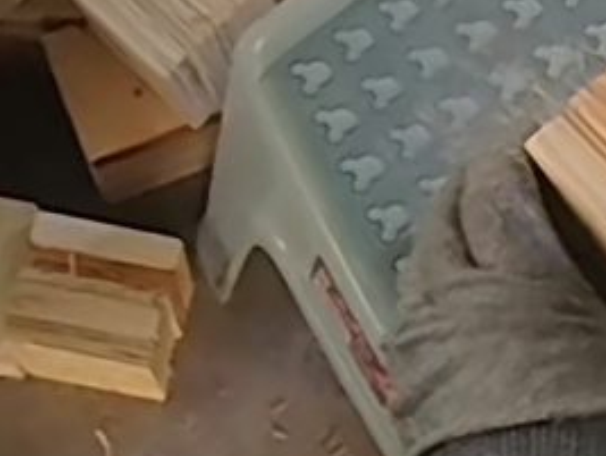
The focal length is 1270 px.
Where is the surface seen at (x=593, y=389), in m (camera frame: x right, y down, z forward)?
(0.093, 0.051, 0.406)

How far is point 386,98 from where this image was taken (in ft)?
1.775

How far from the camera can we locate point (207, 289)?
0.829m

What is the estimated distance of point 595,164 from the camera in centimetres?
43.9

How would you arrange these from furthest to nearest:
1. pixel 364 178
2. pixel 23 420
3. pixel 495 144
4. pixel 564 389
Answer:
1. pixel 23 420
2. pixel 364 178
3. pixel 495 144
4. pixel 564 389

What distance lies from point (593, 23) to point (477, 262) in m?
0.170

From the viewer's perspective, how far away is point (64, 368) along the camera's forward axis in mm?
817

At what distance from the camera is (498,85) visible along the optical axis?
0.543m

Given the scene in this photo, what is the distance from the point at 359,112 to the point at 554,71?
0.086 meters

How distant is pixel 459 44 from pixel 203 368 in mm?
349

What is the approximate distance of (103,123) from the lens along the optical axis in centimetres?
79.0

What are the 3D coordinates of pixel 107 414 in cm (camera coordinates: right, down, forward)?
(-12.7, 12.1, 81.7)

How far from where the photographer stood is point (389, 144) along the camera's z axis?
53.4 centimetres

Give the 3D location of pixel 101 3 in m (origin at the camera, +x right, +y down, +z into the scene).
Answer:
(-0.113, -0.125, 0.708)

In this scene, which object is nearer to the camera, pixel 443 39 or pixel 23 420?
pixel 443 39

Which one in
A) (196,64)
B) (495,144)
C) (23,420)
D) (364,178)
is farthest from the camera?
(23,420)

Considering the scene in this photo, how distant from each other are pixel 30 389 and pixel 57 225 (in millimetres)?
129

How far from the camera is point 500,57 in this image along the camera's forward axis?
0.547 meters

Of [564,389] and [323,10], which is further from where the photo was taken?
[323,10]

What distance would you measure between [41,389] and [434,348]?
17.39 inches

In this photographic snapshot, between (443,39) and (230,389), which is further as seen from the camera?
(230,389)

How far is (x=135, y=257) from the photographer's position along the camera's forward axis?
0.748 metres

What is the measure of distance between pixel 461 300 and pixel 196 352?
41.1 centimetres
